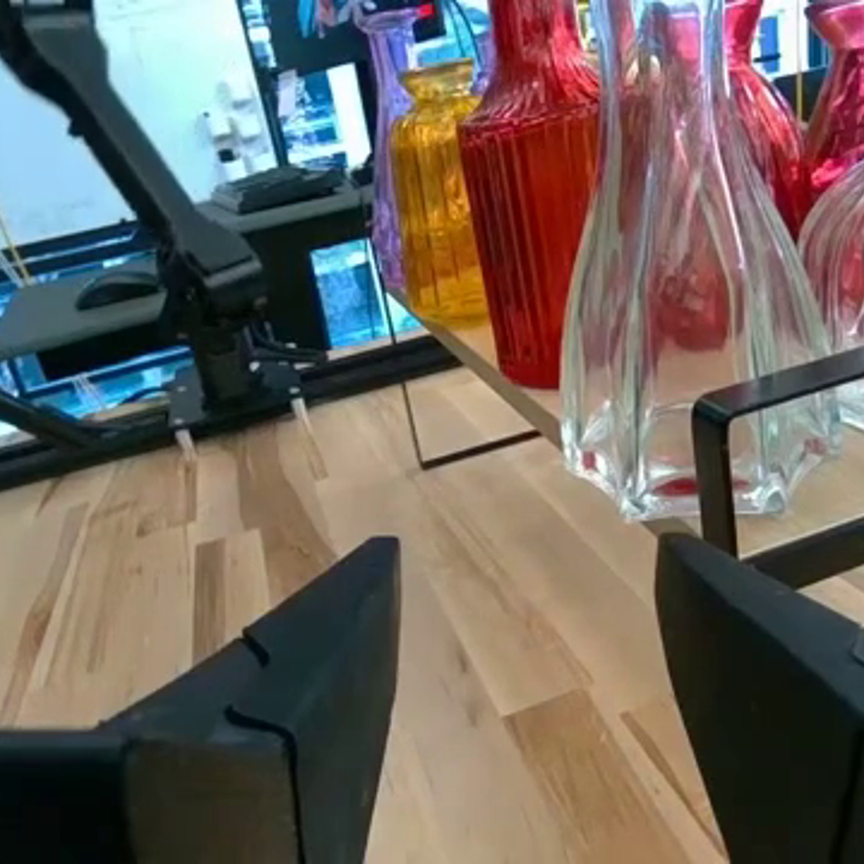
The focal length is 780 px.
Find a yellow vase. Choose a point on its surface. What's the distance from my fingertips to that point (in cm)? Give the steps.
Where the fingertips would meet: pixel (532, 568), depth: about 10.9 cm
Yellow vase: pixel (447, 296), depth: about 36.6 cm
Forward = object depth - fingertip depth = 36.6 - 10.9 = 25.7 cm
Right of the fingertips: about -1.5 cm
Down from the fingertips: about -8.4 cm
Distance = sqrt(forward^2 + right^2 + down^2) = sqrt(25.7^2 + (-1.5)^2 + (-8.4)^2) = 27.1 cm
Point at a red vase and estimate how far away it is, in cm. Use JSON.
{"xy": [531, 128], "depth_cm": 23.4}
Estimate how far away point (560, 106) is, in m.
0.232
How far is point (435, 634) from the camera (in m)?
0.394
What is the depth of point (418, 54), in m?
0.349
